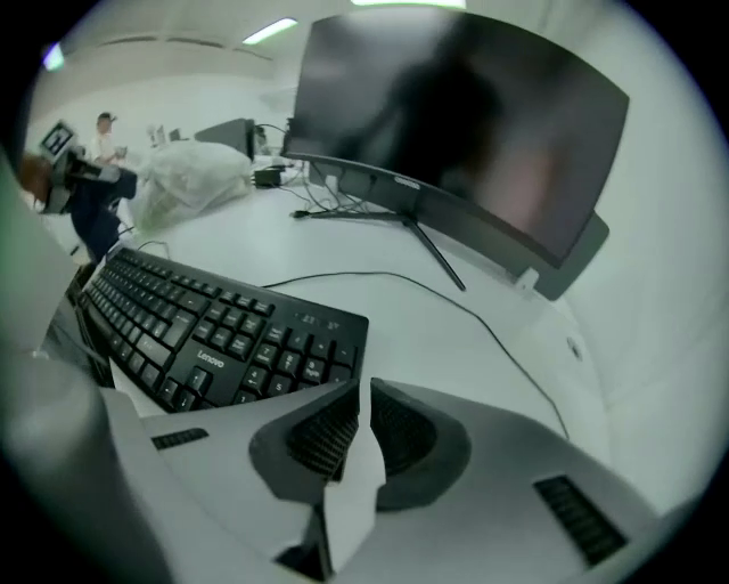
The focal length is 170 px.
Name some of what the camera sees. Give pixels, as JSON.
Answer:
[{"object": "dark curved monitor", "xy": [467, 124]}]

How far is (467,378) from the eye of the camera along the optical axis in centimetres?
15.9

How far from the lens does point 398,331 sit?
0.611 feet

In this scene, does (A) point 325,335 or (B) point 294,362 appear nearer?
(B) point 294,362

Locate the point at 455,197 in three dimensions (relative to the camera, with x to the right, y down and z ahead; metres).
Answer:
(0.154, -0.161, 0.247)

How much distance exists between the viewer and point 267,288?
191 millimetres

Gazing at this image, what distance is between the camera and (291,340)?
128mm

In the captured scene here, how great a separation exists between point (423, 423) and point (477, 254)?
0.45 meters

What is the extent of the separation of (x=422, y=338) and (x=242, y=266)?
249mm

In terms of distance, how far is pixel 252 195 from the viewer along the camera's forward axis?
393 mm

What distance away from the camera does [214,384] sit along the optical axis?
3.55 inches

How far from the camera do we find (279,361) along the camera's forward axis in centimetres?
11.6

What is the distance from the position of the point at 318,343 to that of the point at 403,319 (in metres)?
0.11

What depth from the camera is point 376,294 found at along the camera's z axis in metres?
0.22

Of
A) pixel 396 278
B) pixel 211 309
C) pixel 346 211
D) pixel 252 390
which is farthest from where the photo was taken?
pixel 346 211

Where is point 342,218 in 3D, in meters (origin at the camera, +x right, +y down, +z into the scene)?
(-0.047, -0.167, 0.361)

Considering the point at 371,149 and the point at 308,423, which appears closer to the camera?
the point at 308,423

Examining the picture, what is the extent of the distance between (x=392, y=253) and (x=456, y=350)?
18.8 cm
